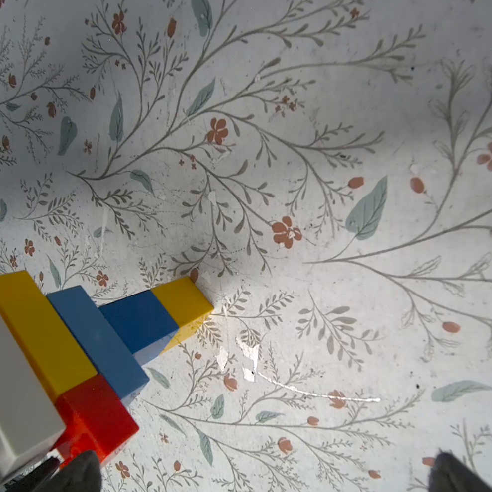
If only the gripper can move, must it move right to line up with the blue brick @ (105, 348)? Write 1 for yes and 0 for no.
0
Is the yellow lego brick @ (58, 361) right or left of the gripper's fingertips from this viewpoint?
left
